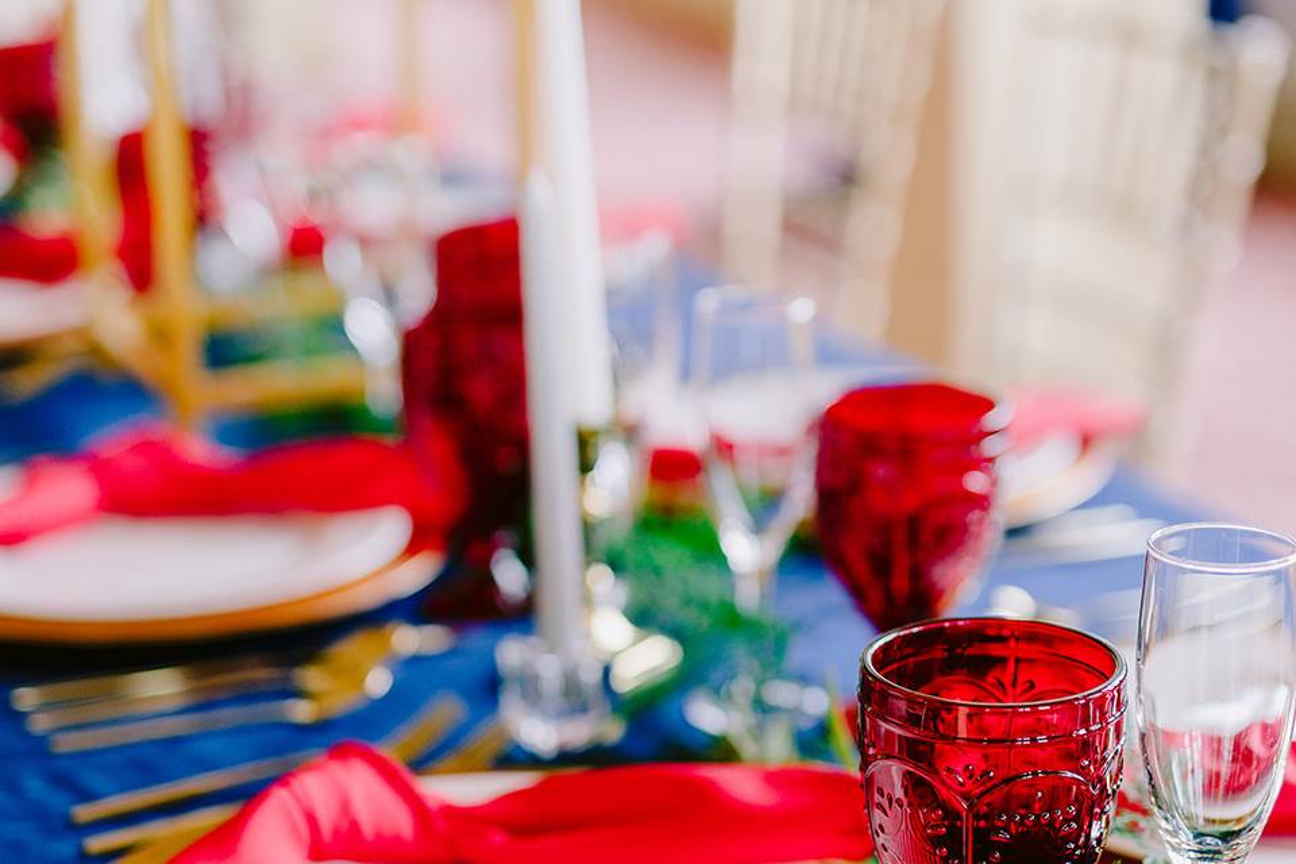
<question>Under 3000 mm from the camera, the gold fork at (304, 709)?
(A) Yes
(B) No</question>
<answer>A</answer>
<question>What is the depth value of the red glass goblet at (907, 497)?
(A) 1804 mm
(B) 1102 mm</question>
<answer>B</answer>
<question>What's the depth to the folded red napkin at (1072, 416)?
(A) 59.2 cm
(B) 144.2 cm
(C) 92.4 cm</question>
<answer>B</answer>
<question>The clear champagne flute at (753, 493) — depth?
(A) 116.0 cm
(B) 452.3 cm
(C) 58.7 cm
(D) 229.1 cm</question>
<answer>A</answer>
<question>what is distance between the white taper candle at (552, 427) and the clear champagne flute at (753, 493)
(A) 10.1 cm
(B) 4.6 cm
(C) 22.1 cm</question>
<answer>A</answer>
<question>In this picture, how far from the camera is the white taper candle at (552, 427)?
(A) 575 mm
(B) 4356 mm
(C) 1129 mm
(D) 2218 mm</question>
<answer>C</answer>
